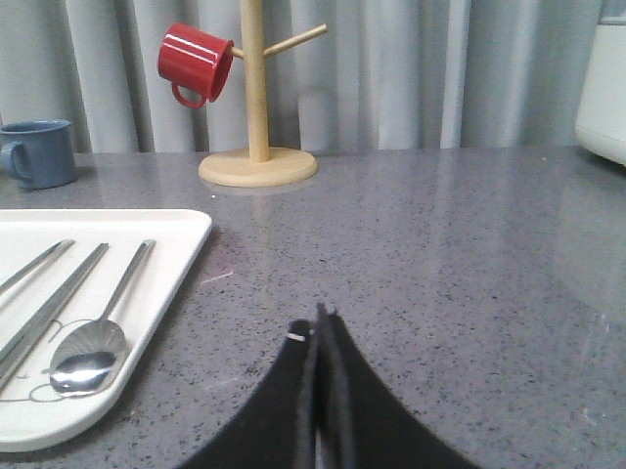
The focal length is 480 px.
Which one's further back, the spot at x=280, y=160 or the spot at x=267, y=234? the spot at x=280, y=160
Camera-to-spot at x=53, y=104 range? approximately 69.1 cm
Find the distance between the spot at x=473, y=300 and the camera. approximately 31.8 cm
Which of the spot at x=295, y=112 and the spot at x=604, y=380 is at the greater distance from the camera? the spot at x=295, y=112
